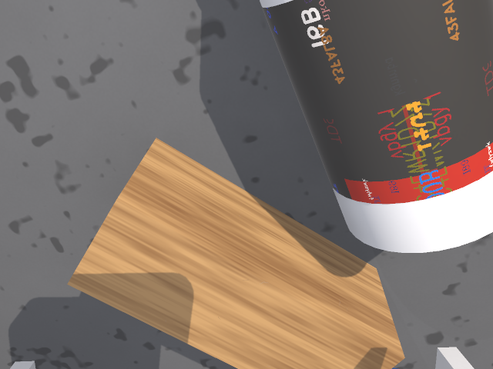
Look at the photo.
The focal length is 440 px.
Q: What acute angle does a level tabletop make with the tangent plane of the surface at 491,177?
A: Roughly 26°.
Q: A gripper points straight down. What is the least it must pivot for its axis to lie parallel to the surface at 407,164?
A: Roughly 75°.
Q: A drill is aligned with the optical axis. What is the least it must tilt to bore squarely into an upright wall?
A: Roughly 62°.
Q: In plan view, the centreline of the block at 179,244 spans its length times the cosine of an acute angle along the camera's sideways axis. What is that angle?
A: Roughly 33°.
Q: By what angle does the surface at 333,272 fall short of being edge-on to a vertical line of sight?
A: Roughly 0°.
